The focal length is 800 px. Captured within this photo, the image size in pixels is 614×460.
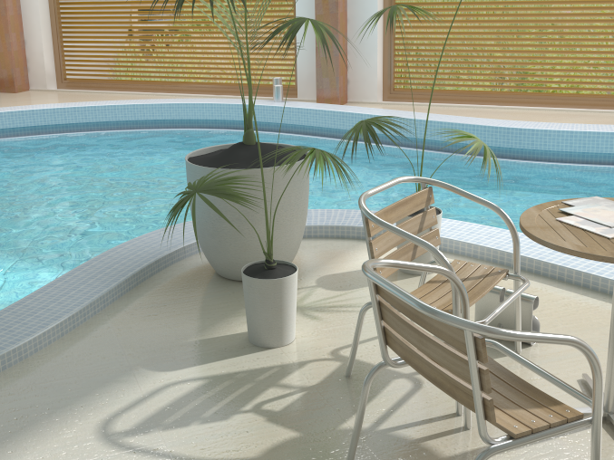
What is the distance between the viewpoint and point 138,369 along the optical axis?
3334 mm

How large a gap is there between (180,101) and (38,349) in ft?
21.8

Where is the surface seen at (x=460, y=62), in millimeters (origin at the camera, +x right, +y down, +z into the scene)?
(1858, -2033, 9760)

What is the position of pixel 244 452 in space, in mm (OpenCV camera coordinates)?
(-214, 755, 2764)

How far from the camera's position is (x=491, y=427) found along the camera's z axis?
9.51ft

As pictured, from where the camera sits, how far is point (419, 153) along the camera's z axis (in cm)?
830

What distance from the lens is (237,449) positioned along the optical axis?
9.12ft

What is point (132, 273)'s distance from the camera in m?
4.18

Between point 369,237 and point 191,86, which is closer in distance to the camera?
point 369,237

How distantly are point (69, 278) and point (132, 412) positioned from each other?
1318 millimetres

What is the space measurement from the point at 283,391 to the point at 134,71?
362 inches

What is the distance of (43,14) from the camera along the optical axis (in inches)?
446

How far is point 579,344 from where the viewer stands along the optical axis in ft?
7.03

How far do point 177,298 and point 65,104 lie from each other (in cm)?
648

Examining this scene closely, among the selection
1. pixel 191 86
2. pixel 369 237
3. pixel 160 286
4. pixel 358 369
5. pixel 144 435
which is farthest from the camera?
pixel 191 86

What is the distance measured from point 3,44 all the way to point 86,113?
263cm

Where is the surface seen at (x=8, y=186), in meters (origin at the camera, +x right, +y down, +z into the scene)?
(-2.75, -0.40, 7.30)

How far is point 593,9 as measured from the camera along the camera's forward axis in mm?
9061

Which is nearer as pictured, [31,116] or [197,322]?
[197,322]

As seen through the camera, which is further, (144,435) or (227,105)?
(227,105)

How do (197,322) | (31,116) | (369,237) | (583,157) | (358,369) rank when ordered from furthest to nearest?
(31,116)
(583,157)
(197,322)
(358,369)
(369,237)

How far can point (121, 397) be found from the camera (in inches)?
123

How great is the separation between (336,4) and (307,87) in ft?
3.89
